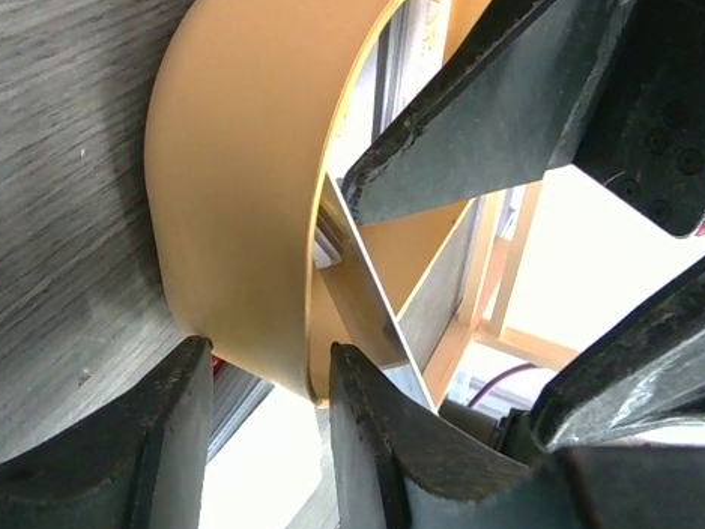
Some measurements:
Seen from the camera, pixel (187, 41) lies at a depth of 120 mm.
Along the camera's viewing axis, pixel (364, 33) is 110 mm out.
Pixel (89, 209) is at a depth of 120 mm.
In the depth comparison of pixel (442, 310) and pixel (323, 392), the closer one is pixel (323, 392).
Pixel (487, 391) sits 622 mm from the camera.
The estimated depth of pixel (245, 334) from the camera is 135 mm.
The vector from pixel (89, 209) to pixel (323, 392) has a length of 67 mm.
